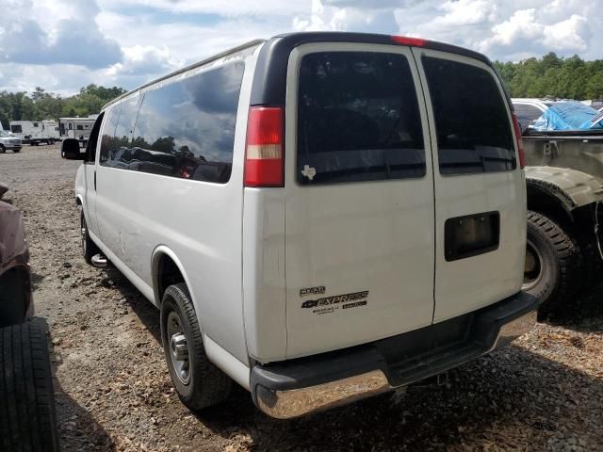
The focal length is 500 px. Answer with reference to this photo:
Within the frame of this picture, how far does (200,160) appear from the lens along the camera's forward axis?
8.85 ft

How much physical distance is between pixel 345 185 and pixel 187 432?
1850mm

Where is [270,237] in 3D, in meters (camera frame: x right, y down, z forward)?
(-0.13, 0.05, 2.15)

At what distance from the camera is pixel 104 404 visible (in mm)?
3344

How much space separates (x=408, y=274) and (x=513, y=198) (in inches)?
37.3

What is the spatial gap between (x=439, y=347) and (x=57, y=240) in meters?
7.13

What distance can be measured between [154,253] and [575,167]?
3727mm

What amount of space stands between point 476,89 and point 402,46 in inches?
24.7

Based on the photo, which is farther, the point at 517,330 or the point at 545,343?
the point at 545,343

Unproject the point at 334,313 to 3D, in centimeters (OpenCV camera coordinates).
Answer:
(16, 40, 231)

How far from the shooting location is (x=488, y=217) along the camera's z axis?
9.21 ft

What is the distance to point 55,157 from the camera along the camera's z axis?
102 feet

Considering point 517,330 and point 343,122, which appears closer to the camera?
point 343,122

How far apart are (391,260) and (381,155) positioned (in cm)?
51

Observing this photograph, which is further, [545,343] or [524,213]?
[545,343]

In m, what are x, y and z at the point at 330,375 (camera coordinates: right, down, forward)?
(0.13, 0.67, 2.24)

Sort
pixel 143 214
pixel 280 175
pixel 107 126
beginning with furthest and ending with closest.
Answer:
pixel 107 126, pixel 143 214, pixel 280 175

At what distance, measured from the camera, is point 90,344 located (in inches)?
168

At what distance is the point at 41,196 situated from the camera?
13312 mm

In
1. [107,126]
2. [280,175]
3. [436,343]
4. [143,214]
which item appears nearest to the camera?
[280,175]

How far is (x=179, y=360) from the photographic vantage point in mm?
3146

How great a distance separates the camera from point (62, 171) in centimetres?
2100

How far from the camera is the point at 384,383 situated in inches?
94.2
